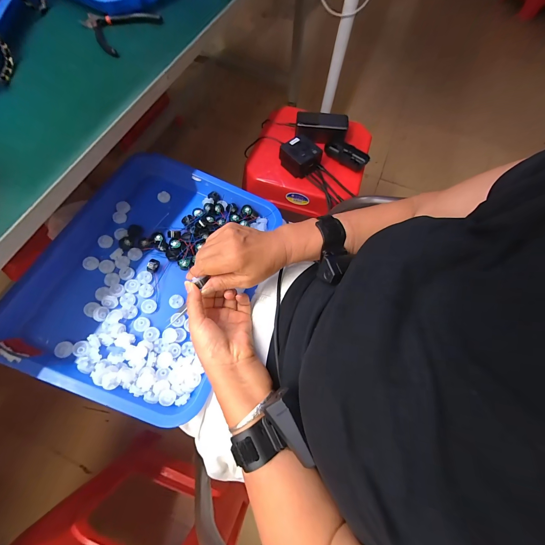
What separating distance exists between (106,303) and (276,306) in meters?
0.25

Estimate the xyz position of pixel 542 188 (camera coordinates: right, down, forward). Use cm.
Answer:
(20.4, -6.4, 19.1)

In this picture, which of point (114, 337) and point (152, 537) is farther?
point (152, 537)

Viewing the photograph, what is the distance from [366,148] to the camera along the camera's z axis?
2.208ft

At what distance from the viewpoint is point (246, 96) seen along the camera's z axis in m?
1.35

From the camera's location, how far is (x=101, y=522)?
72.0 centimetres

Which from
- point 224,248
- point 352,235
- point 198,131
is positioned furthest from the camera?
point 198,131

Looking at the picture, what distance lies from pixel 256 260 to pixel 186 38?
49.9 centimetres

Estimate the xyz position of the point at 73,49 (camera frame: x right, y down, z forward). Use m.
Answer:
(-0.299, -0.334, 0.377)

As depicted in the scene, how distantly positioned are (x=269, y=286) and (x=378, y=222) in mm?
182

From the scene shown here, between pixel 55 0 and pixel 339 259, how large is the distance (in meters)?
0.64

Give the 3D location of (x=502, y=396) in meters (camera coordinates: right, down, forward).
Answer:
(0.144, 0.078, 0.157)

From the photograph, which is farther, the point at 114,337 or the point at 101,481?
the point at 101,481

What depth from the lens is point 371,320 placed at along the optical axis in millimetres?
220

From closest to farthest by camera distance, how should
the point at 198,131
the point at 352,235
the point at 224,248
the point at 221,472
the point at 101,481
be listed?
1. the point at 224,248
2. the point at 352,235
3. the point at 221,472
4. the point at 101,481
5. the point at 198,131

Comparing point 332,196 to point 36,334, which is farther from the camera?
point 332,196

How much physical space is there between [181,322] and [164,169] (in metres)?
0.28

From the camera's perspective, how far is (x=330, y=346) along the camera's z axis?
0.734ft

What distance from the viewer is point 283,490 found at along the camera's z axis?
0.24 m

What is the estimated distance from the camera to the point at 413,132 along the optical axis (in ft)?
4.52

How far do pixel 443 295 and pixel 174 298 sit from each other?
34.9 cm

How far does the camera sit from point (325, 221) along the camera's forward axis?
1.137ft

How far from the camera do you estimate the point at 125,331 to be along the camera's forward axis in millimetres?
362
